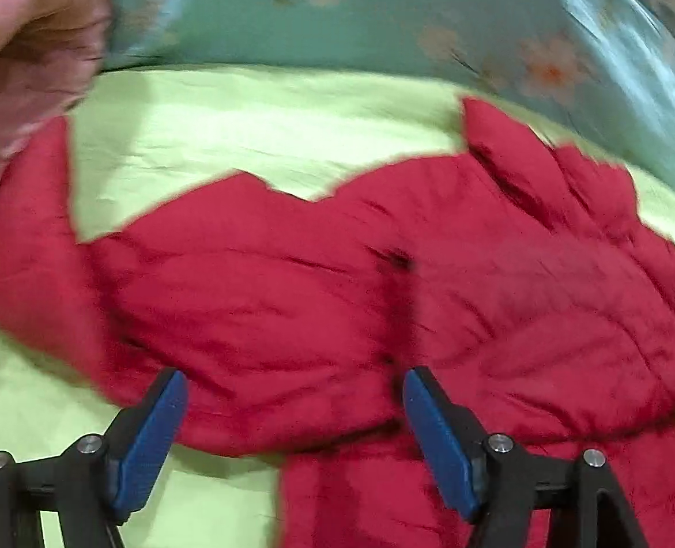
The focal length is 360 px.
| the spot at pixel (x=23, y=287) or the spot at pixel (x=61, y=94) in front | The spot at pixel (x=23, y=287) |
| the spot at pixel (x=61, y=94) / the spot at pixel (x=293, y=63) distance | 11.7 in |
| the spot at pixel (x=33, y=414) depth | 5.9 in |
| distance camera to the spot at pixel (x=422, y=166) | 11.6 in |
